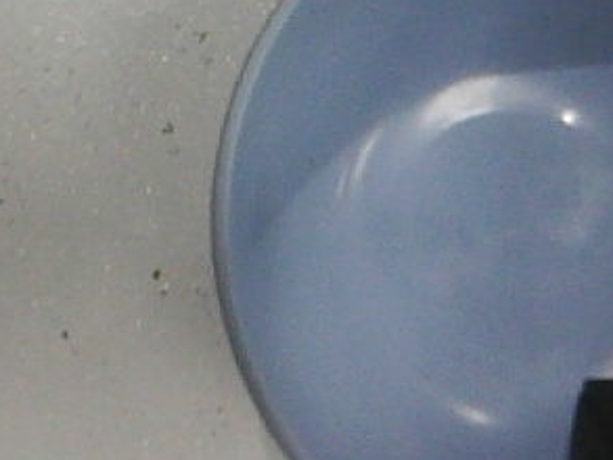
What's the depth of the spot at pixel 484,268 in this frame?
23.8 cm.

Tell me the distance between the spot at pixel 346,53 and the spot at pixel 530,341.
8.0 cm.

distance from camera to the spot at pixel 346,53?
21.1 cm.

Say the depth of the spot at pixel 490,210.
23.8 cm.

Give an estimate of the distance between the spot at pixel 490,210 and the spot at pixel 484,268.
1.4 cm.

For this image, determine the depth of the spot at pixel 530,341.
23.8 cm.

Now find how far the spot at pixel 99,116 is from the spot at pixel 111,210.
2.2 cm.

